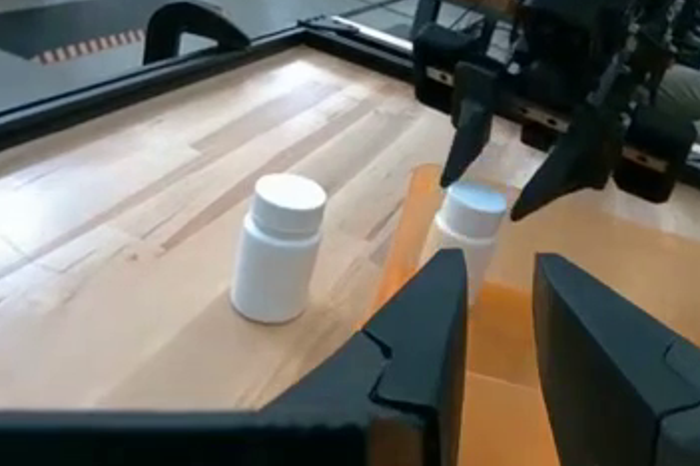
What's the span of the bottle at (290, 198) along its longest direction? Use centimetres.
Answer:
about 7.7 centimetres
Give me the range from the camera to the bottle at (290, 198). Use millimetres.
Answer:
about 316 millimetres
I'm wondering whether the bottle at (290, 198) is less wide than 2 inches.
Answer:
yes
